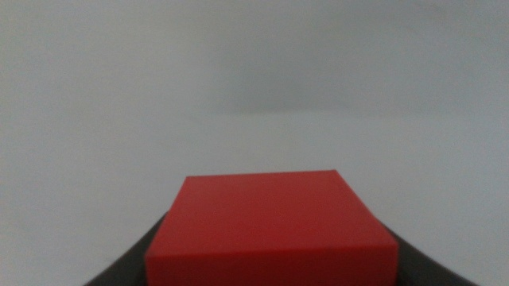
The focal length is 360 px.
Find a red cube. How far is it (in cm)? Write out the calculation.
Position in the image: (278, 229)
Edge pixels: (160, 228), (384, 228)
Apparent size = 384 − 160 = 224 px
Actual size ≈ 6.1 cm
Depth = focal length × actual size ÷ apparent size = 360 × 6.1 ÷ 224 = 9.8 cm
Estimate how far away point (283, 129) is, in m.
0.193
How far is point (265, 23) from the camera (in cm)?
18.7
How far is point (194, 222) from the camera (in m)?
0.104
